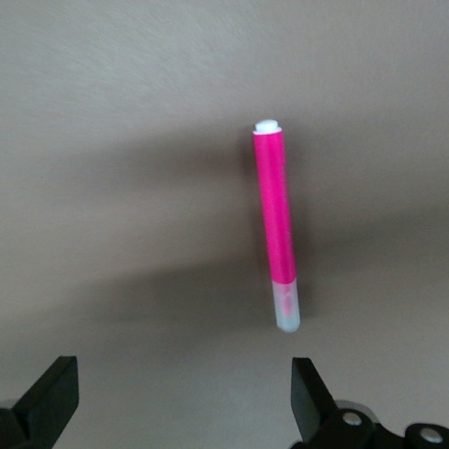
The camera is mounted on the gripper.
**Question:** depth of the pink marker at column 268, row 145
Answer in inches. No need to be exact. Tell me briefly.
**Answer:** Roughly 8 inches.

